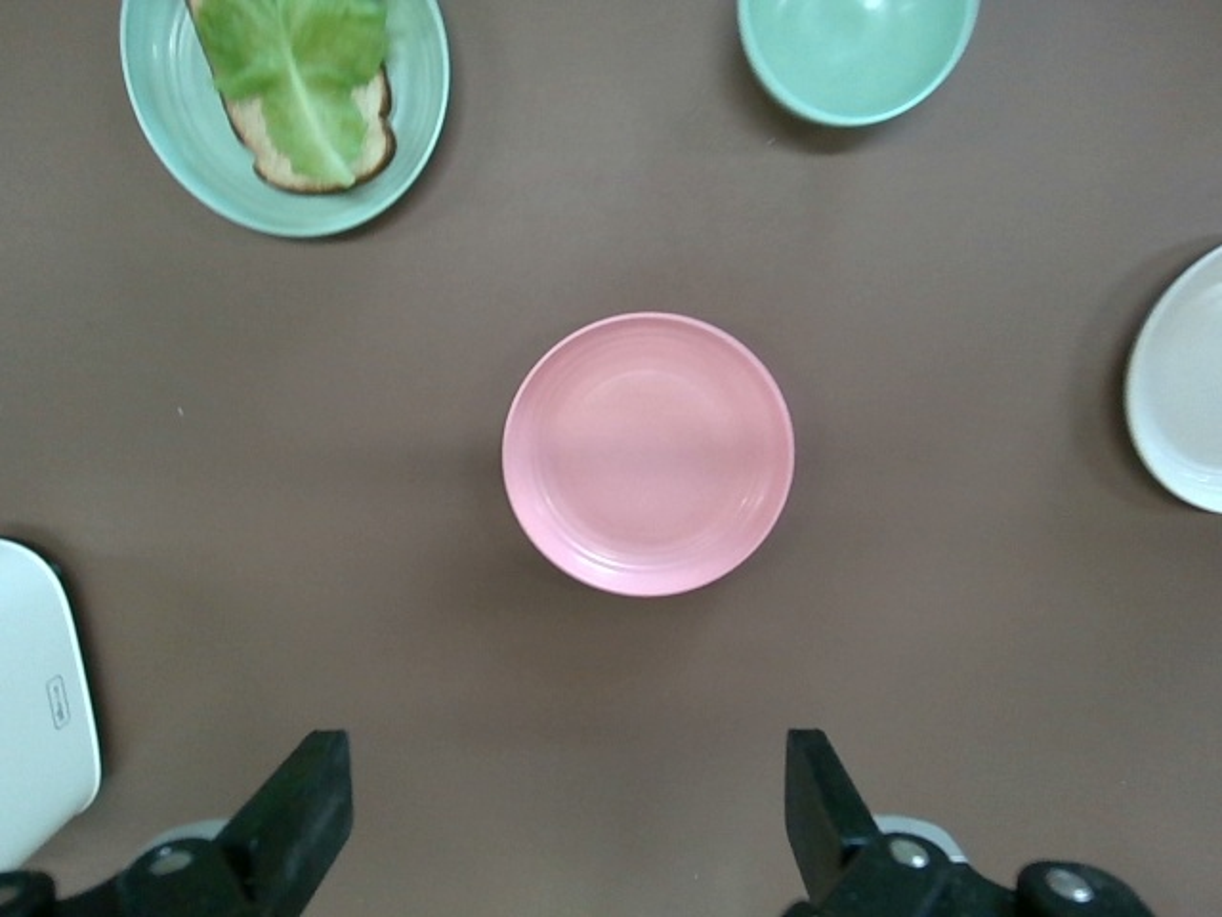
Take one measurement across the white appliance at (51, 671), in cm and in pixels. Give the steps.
Actual size ≈ 19.4 cm
Opposite edges: (51, 568), (51, 837)
Apparent size = 837 − 568 = 269 px
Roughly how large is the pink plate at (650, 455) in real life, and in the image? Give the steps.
Actual size ≈ 19.7 cm
Opposite edges: (503, 455), (793, 455)
Apparent size = 793 − 503 = 290 px
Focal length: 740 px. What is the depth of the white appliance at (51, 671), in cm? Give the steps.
Depth = focal length × actual size ÷ apparent size = 740 × 19.4 ÷ 269 = 53.4 cm
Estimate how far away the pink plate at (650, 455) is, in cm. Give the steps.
Depth = focal length × actual size ÷ apparent size = 740 × 19.7 ÷ 290 = 50.3 cm
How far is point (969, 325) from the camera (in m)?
0.51
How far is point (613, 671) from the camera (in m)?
0.56
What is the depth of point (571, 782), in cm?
58.6
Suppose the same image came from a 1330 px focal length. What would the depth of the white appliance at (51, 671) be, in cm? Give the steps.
Depth = focal length × actual size ÷ apparent size = 1330 × 19.4 ÷ 269 = 95.9 cm
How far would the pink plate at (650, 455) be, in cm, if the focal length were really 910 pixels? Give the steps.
Depth = focal length × actual size ÷ apparent size = 910 × 19.7 ÷ 290 = 61.8 cm
